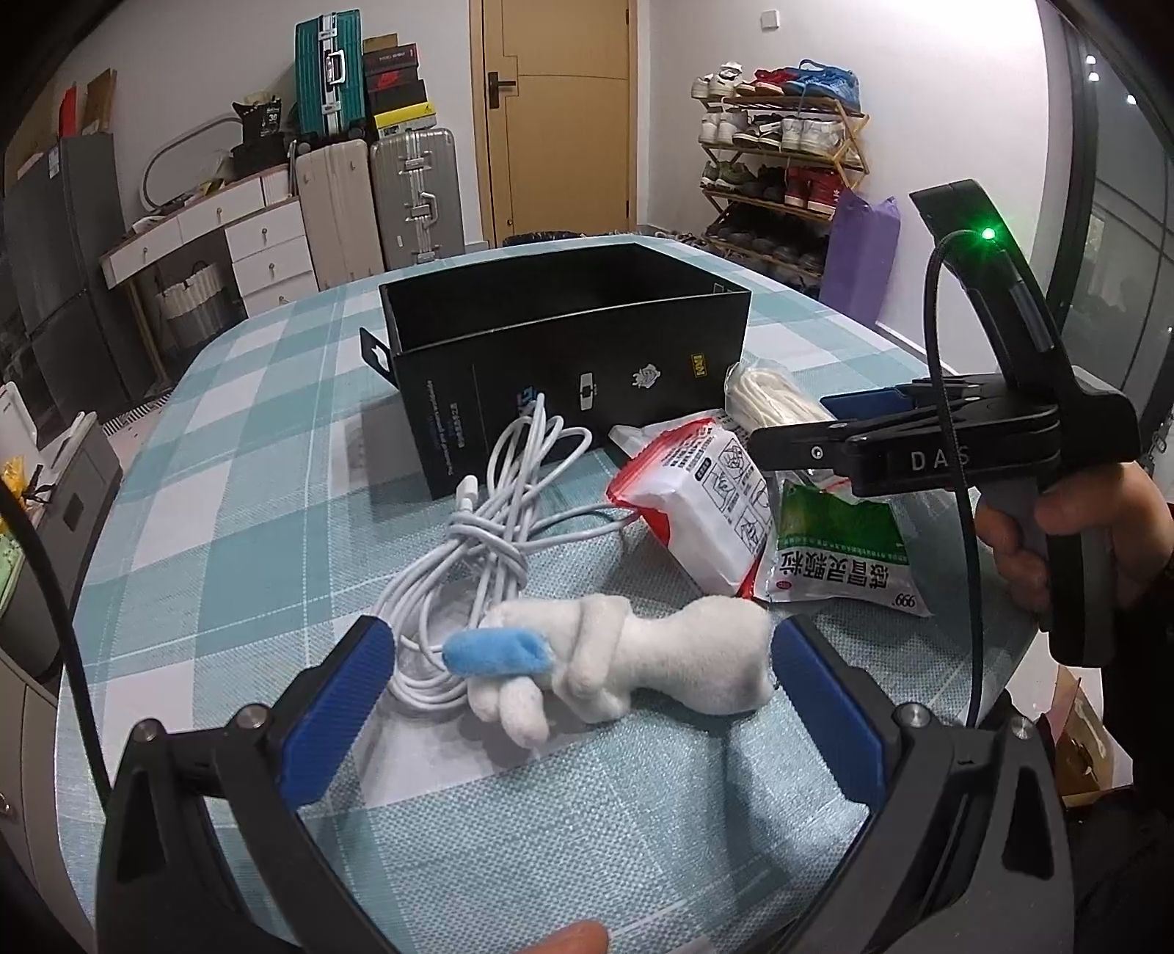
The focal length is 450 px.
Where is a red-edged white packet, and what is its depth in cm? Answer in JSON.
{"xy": [695, 485], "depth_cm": 14.6}
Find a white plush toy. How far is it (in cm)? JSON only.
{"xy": [706, 654], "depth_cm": 12.2}
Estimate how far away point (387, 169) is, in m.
1.299
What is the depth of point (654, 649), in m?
0.124
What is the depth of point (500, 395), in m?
0.181
